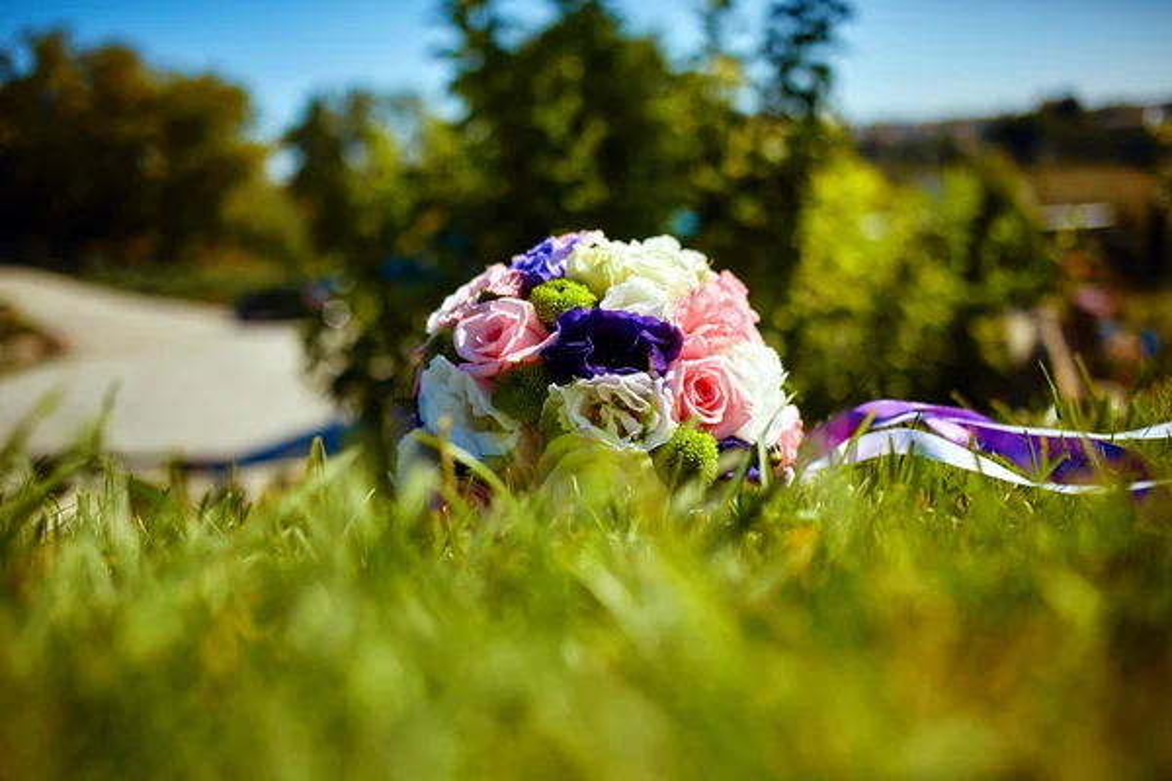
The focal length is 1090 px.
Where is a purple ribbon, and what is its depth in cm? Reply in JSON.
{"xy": [989, 440], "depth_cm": 65.5}
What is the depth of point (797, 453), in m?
0.623
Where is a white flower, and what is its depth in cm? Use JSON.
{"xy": [637, 266], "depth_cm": 67.2}
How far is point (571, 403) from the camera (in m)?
0.610
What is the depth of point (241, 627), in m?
0.431
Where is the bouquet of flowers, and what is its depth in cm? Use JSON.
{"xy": [602, 368], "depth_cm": 62.3}
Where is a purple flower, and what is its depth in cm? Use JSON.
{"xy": [610, 344], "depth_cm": 63.6}
